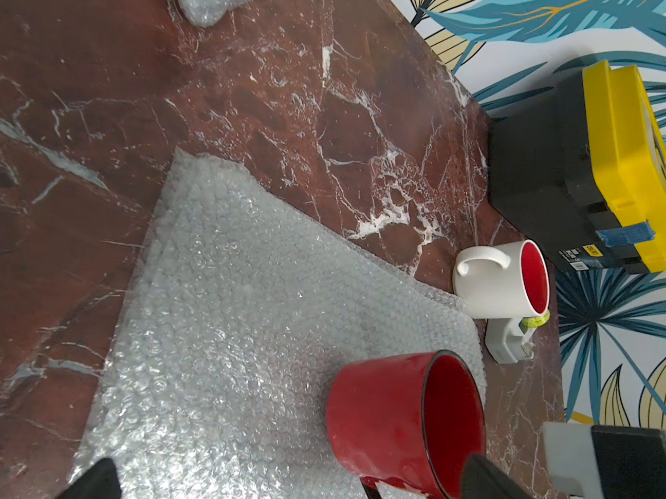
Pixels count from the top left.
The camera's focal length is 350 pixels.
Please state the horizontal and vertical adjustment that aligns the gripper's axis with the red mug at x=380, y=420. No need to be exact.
Move the gripper 6 centimeters to the right and 10 centimeters down.
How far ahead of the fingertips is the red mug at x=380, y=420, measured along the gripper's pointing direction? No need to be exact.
Around 10 centimeters forward.
